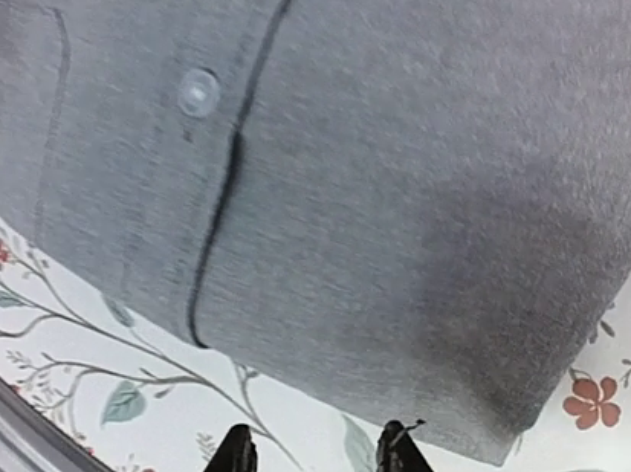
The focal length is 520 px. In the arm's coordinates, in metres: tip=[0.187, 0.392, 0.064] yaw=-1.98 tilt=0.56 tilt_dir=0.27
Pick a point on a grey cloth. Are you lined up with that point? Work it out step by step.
Grey cloth: pixel (402, 219)
Going straight down, the gripper lands at: (365, 379)
Offset right in the picture ≈ 0.011 m
Offset up in the picture ≈ 0.042 m
Picture right, in the arm's axes = (cos(yaw), sin(yaw)) = (cos(-1.98), sin(-1.98)) = (-0.398, -0.917)
Picture up, in the arm's axes = (-sin(yaw), cos(yaw)) = (0.917, -0.398)
Move = offset right × picture right + offset up × picture up = 0.011 × (-0.398, -0.917) + 0.042 × (0.917, -0.398) = (0.034, -0.027) m
Target = tip + move = (0.187, 0.392) + (0.034, -0.027) = (0.221, 0.365) m
Distance to move = √(0.034² + (-0.027)²) = 0.043 m
Lined up (within 0.02 m)? 0.043 ≥ 0.02, so no
